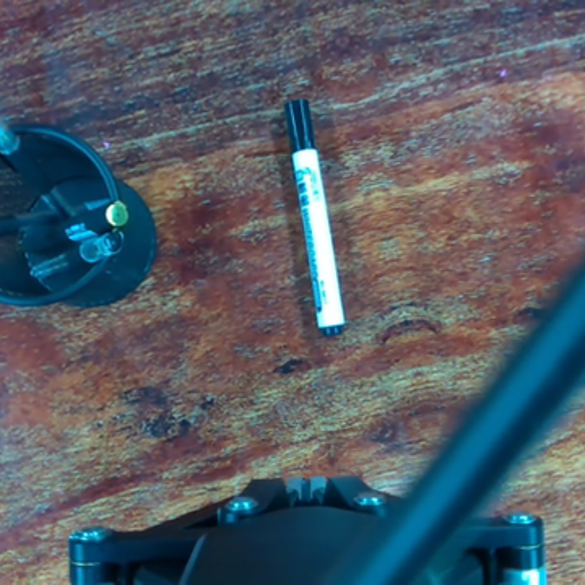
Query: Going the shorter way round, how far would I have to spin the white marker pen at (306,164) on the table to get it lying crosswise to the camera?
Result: roughly 81 deg
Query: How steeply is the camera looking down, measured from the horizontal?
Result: roughly 85 deg
